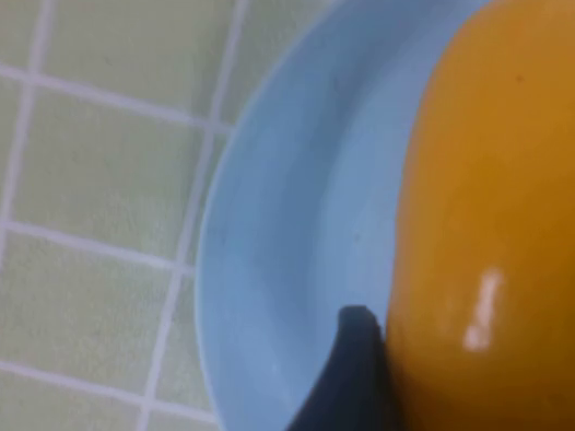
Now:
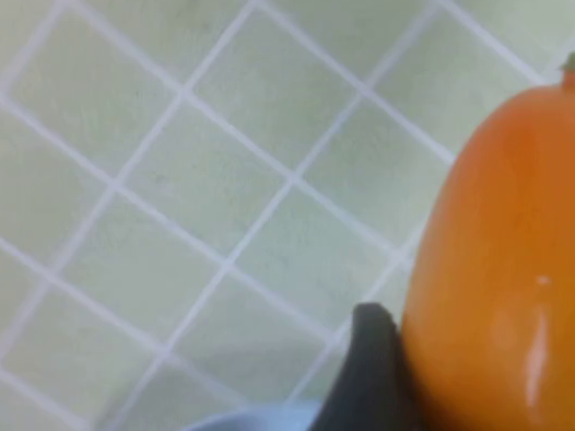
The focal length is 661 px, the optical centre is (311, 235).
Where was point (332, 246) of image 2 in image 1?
out of view
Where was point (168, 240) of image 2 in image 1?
out of view
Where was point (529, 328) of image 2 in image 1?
moved
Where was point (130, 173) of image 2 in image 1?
out of view
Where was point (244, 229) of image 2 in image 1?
out of view
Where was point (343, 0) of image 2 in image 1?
out of view
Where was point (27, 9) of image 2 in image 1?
out of view
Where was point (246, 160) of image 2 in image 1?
out of view
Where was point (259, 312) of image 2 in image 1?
out of view
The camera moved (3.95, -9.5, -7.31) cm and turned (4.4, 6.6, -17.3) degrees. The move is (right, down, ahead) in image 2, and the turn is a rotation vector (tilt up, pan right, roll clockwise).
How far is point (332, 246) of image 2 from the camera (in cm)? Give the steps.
In image 1: out of view, so can't triangulate
Estimated depth ≈ 25.0 cm
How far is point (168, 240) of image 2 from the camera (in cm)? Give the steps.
In image 1: out of view, so can't triangulate
Estimated depth ≈ 24.7 cm
